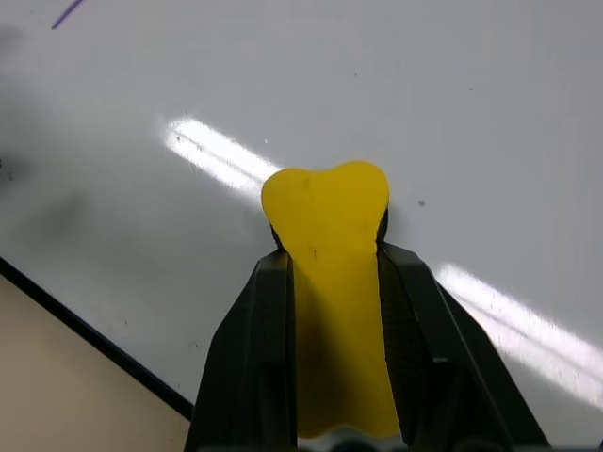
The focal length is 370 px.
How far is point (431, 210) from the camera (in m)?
0.118
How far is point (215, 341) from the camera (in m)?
0.068
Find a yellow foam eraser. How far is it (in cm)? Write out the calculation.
Pixel: (325, 214)
Endpoints: (324, 171), (335, 426)
Apparent span = √((335 − 324)² + (426 − 171)²) = 255 px
Real span ≈ 6.5 cm
Depth = focal length × real span / apparent span = 370 × 6.5 / 255 = 9.4 cm
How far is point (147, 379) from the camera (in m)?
0.110
